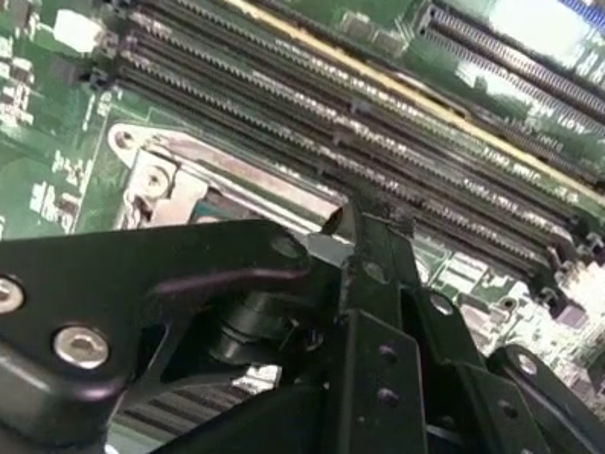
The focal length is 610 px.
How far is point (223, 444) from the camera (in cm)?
7.0

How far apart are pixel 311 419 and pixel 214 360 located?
0.099 feet

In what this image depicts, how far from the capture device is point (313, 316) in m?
0.111

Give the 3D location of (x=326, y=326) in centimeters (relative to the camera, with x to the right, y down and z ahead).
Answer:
(0.4, 1.8, 10.7)

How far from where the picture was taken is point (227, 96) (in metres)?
0.165

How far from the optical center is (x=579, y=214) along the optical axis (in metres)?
0.165

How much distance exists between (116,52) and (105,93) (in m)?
0.016

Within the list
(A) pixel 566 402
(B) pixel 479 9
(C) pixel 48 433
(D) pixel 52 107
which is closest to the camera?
(C) pixel 48 433

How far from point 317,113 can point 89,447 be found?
11.3 cm

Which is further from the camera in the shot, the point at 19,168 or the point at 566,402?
the point at 19,168

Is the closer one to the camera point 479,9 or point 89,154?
point 479,9

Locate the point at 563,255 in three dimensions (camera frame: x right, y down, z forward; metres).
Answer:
(0.074, 0.008, 0.169)

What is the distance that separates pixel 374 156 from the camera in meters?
0.167

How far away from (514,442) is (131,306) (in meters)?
0.056

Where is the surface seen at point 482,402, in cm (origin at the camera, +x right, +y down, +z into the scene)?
(2.7, 2.7, 8.9)

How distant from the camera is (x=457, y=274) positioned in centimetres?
18.5

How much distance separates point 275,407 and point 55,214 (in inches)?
5.38

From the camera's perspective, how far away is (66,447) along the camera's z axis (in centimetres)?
6.9

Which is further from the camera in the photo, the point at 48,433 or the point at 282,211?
the point at 282,211

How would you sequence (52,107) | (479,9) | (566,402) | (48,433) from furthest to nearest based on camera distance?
(52,107), (479,9), (566,402), (48,433)

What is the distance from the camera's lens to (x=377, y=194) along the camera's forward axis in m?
0.172

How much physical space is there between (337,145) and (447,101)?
3.1 cm

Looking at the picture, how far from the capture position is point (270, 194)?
0.585 feet
